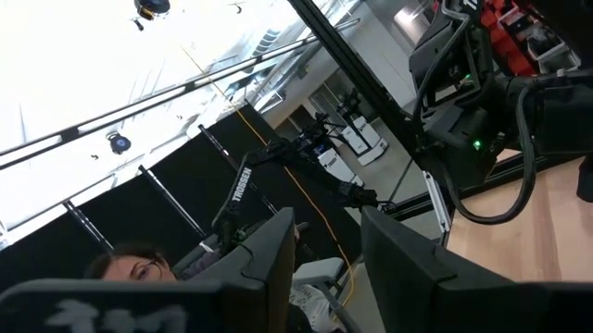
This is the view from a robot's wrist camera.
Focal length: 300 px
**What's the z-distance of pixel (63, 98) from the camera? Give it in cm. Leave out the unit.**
240.0

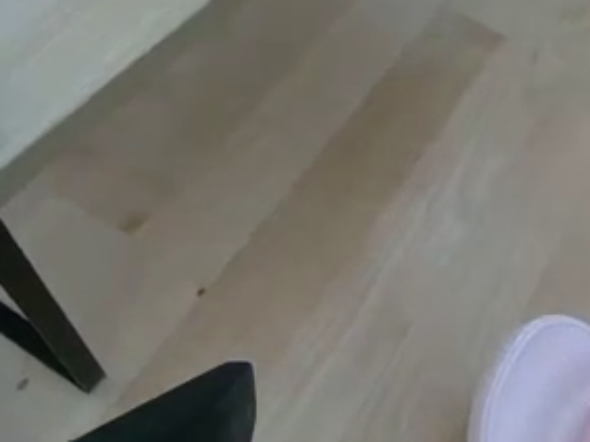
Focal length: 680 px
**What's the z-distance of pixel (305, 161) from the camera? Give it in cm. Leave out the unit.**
38.1

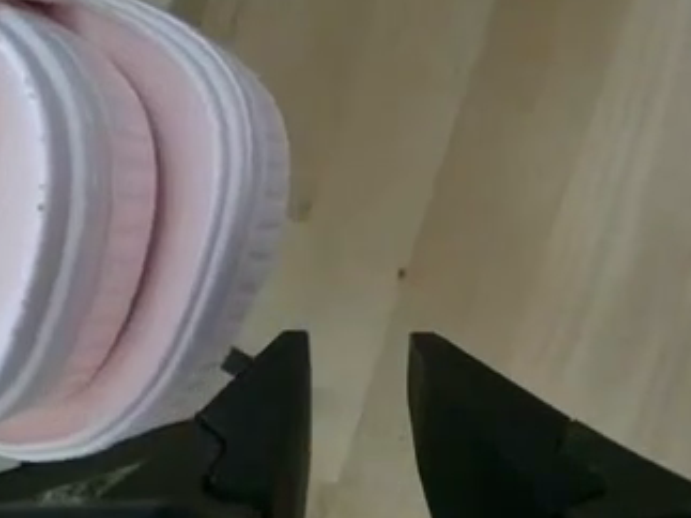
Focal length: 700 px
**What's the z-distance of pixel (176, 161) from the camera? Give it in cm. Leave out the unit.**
10.6

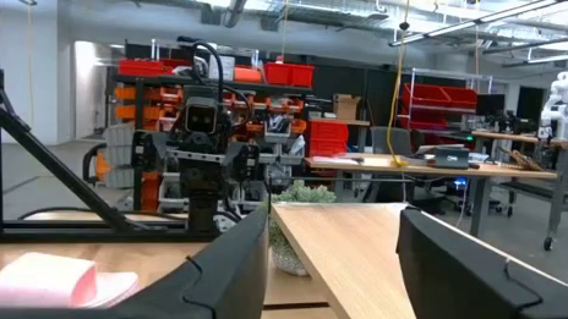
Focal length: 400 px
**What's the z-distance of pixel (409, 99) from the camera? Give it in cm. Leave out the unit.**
354.9

